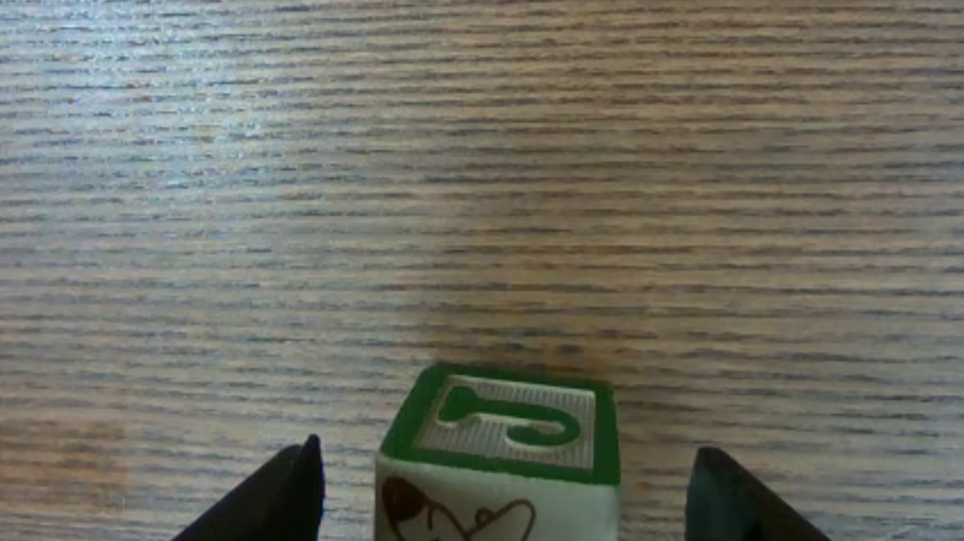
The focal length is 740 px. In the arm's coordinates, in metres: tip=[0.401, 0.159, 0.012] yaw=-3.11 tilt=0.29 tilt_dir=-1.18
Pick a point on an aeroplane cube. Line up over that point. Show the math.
Aeroplane cube: at (499, 476)
Where the gripper would land: (503, 482)
Gap right in the image ≈ 0.001 m
Gap up in the image ≈ 0.005 m
Image right, in the arm's axes = (cos(yaw), sin(yaw)) = (cos(-3.11), sin(-3.11)) = (-1.000, -0.032)
Image up, in the arm's axes = (-sin(yaw), cos(yaw)) = (0.032, -1.000)
Move = gap right × image right + gap up × image up = 0.001 × (-1.000, -0.032) + 0.005 × (0.032, -1.000) = (-0.001, -0.005) m
New position = tip + move = (0.401, 0.159) + (-0.001, -0.005) = (0.400, 0.154) m
Distance to move = √((-0.001)² + (-0.005)²) = 0.005 m
Lined up before moving (within 0.02 m)? 0.005 < 0.02, so yes
